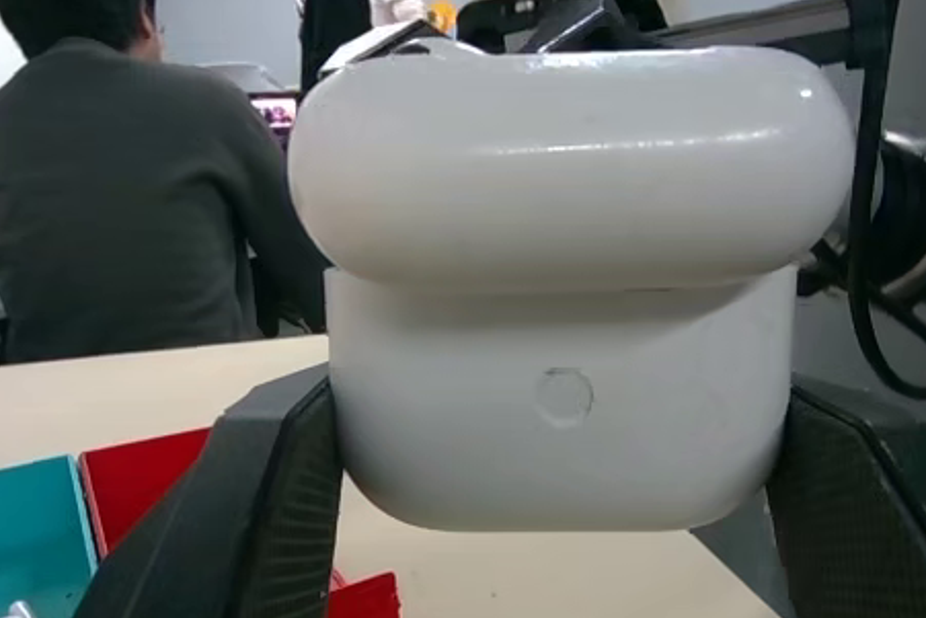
Operator: Width of the white case seen at (563, 358) please. In cm, please.
Robot: 4.9 cm
